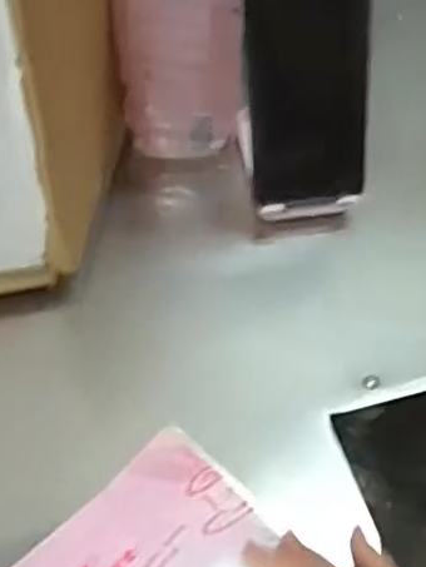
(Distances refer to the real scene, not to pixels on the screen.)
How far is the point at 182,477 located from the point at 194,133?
24.8 centimetres

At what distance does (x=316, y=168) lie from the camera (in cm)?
48.6

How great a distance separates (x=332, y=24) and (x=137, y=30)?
12.0 cm

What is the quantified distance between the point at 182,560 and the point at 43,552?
0.065 metres

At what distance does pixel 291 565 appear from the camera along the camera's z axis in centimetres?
31.0

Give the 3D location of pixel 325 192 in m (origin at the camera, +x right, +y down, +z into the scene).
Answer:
(0.076, -0.061, 0.493)

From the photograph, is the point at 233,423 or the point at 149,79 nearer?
the point at 149,79

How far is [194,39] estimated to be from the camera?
1.537 ft

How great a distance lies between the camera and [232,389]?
54.1 cm

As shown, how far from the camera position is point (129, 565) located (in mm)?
358

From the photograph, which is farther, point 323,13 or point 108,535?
point 323,13

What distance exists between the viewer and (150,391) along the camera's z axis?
1.740 ft

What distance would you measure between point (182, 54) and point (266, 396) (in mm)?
244

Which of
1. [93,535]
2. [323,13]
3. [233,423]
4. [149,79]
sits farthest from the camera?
[233,423]

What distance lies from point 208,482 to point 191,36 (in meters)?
0.270

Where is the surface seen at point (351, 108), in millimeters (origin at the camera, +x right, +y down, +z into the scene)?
(89, -111, 471)

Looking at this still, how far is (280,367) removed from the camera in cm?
54.0

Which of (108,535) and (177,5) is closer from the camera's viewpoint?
(108,535)

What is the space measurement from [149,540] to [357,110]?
0.946 feet

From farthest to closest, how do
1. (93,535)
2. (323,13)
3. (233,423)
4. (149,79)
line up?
(233,423), (149,79), (323,13), (93,535)

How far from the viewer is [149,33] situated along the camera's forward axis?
46.9 centimetres

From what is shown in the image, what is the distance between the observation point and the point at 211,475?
378mm

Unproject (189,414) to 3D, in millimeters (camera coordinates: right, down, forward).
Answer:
(-16, 96, 537)
